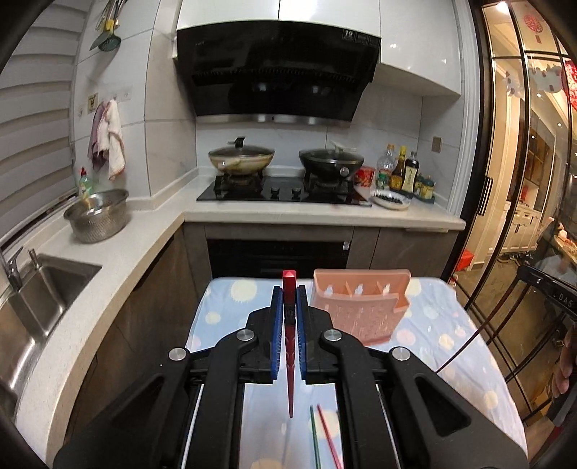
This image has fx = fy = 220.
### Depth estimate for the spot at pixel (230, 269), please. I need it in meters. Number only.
0.934

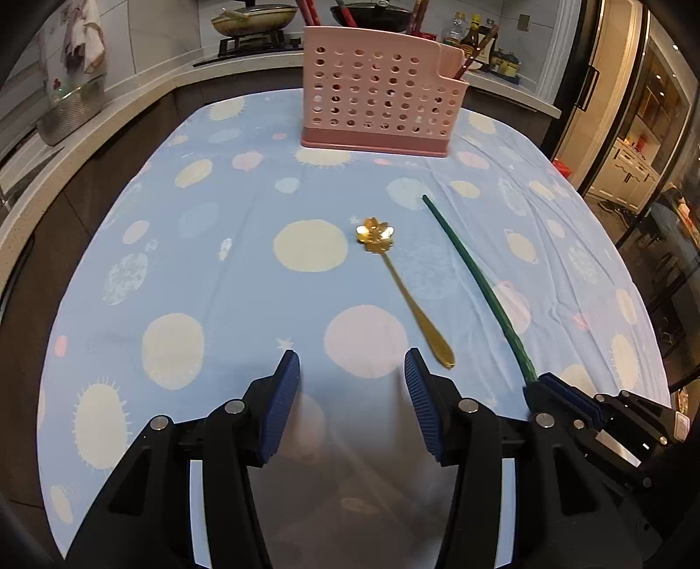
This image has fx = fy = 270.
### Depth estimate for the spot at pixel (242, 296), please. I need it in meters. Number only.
0.164

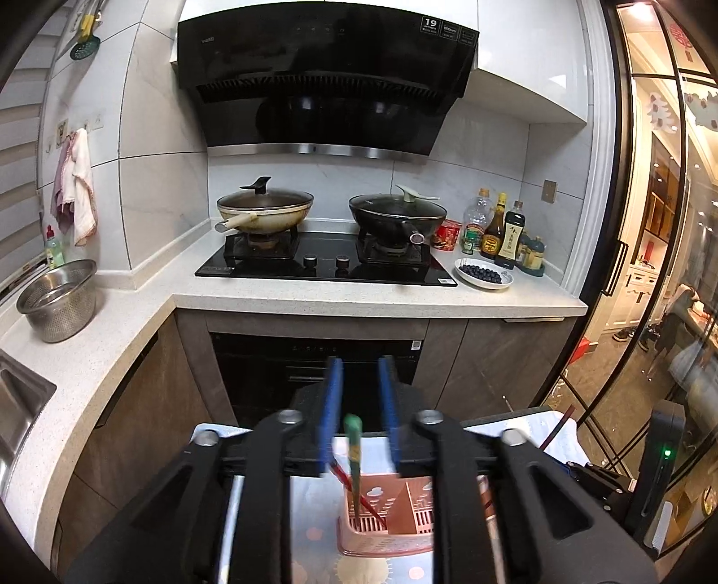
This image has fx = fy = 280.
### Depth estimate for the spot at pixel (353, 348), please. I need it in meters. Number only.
0.732

